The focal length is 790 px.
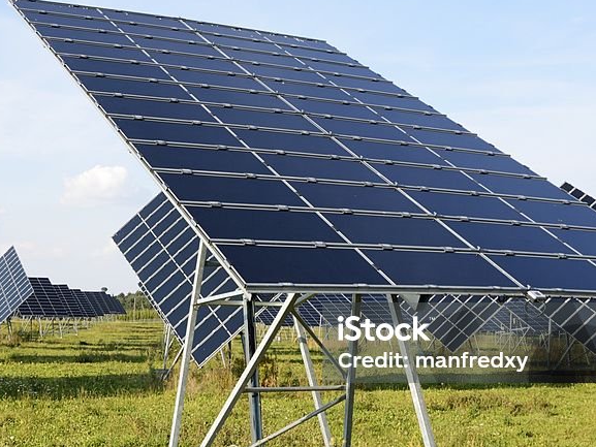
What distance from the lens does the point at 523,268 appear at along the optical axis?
9399 mm

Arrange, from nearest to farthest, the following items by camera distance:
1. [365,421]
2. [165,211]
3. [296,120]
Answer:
1. [296,120]
2. [365,421]
3. [165,211]

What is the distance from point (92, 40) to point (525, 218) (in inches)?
281

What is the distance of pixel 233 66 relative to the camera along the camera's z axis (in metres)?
14.0

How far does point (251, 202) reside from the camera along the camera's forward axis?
885 centimetres

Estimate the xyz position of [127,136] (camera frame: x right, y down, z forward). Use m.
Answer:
(-2.01, -1.03, 9.17)

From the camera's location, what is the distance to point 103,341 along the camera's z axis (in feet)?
162

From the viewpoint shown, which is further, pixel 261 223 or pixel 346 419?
pixel 346 419

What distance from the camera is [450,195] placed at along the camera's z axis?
36.9 ft

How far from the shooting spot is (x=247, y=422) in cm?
1617

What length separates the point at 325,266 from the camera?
7.87 m

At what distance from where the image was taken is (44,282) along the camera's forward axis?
211 feet

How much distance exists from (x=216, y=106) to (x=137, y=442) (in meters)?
6.46

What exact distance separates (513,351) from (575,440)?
23.7 m

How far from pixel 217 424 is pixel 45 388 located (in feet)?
49.5

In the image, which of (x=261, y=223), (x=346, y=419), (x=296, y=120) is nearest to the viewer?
(x=261, y=223)

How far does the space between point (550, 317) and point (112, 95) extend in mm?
32381

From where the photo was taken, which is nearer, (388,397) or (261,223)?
(261,223)

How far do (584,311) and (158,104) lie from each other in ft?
102

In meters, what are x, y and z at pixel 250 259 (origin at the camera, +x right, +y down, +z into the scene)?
(-0.46, 0.35, 7.56)

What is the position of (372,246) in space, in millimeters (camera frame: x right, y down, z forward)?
(798, 245, 8686)

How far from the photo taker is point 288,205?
9050 mm

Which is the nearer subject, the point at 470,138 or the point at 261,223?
the point at 261,223
